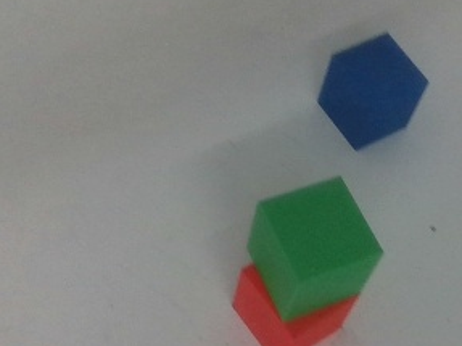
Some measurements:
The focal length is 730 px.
**Question:** Viewed from the camera, which direction does the red cube at column 279, row 325 move if it trades places with the blue cube at column 372, row 89: right or left?
**Answer:** right

**Question:** To crop away whatever lies beyond the blue cube at column 372, row 89, on the side opposite the red cube at column 279, row 325, which edge of the image would you trim, right or left?
**Answer:** right

**Question:** Rotating the picture 90 degrees counterclockwise, which would sit farther right, the green cube at column 311, row 243 or the red cube at column 279, row 325?
**Answer:** the red cube

**Question:** Compared with the green cube at column 311, row 243, does the red cube at column 279, row 325 have more room between it and the photo's top edge?
**Answer:** yes

